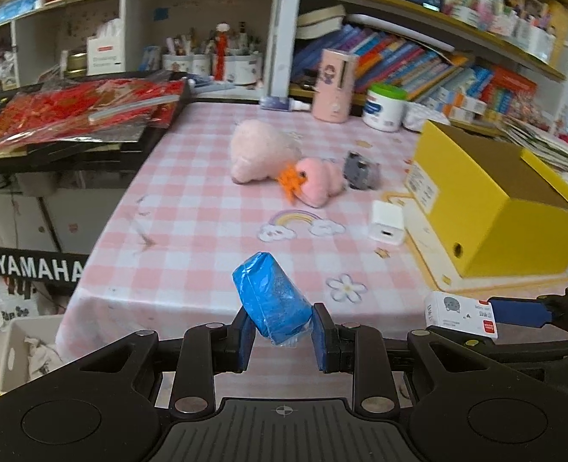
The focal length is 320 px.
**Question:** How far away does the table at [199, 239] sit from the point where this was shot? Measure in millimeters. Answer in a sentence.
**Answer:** The camera sees the table at [199, 239] at a depth of 346 mm.

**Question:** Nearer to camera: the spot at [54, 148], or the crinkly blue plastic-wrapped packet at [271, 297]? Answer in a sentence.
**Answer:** In this photo, of the spot at [54, 148] and the crinkly blue plastic-wrapped packet at [271, 297], the one closer to the camera is the crinkly blue plastic-wrapped packet at [271, 297].

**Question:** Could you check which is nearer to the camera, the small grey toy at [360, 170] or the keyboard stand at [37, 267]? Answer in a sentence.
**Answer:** In this photo, of the small grey toy at [360, 170] and the keyboard stand at [37, 267], the one closer to the camera is the small grey toy.

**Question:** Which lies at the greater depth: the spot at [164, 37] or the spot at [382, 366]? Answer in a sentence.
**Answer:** Of the spot at [164, 37] and the spot at [382, 366], the more remote from the camera is the spot at [164, 37].

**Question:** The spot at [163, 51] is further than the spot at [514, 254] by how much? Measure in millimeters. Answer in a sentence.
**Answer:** The distance from the camera to the spot at [163, 51] exceeds that to the spot at [514, 254] by 481 mm.

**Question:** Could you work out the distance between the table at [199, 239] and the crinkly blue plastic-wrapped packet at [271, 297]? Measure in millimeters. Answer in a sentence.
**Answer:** The distance from the table at [199, 239] to the crinkly blue plastic-wrapped packet at [271, 297] is 232 mm.

